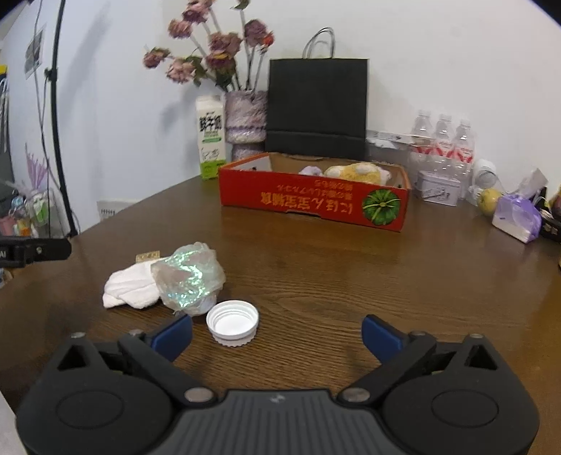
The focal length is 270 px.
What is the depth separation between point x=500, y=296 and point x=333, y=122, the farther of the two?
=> In this image, point x=333, y=122 is behind point x=500, y=296 by roughly 14.5 inches.
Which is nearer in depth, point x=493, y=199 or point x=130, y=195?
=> Of point x=493, y=199 and point x=130, y=195, the shallower in depth is point x=493, y=199.
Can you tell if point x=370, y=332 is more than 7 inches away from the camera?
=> No
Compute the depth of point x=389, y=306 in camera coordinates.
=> Measured from the camera, point x=389, y=306 is 9.3 inches away.
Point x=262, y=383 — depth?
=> Seen from the camera, point x=262, y=383 lies at a depth of 6.3 inches.
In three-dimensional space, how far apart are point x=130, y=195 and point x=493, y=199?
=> distance from point x=130, y=195 to point x=493, y=199 is roughly 51.5 inches
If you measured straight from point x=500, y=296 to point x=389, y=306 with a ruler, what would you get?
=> The straight-line distance between point x=500, y=296 and point x=389, y=306 is 6.5 inches.
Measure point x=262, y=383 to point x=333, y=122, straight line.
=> A string stretched from point x=262, y=383 to point x=333, y=122 would measure 23.2 inches.
